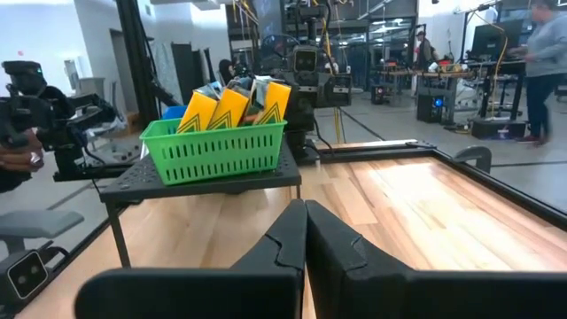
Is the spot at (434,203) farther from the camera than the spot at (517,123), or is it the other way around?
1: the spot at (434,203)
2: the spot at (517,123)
2: the spot at (517,123)

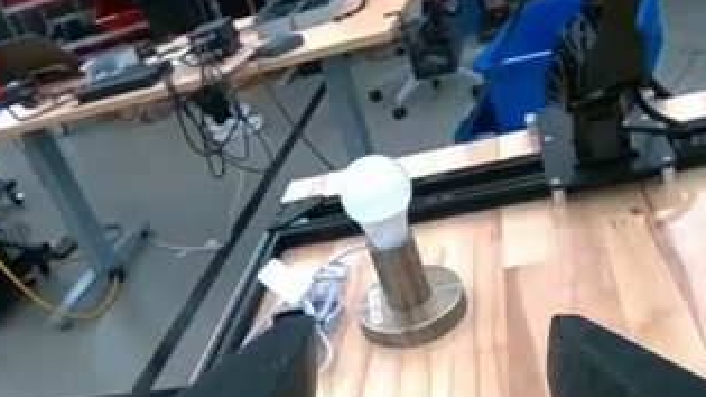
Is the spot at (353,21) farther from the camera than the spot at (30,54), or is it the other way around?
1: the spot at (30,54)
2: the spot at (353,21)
1: the spot at (30,54)

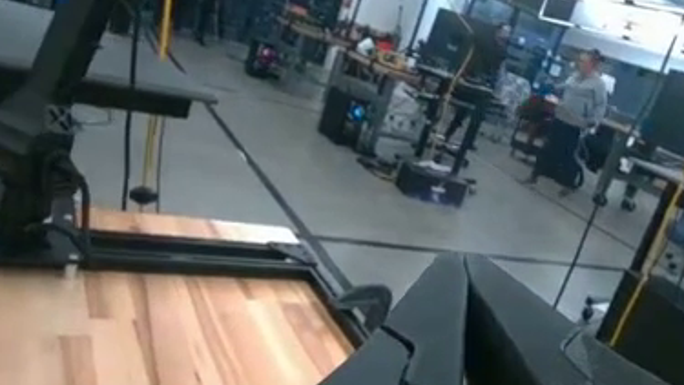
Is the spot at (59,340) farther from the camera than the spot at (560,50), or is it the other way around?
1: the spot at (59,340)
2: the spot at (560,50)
2: the spot at (560,50)

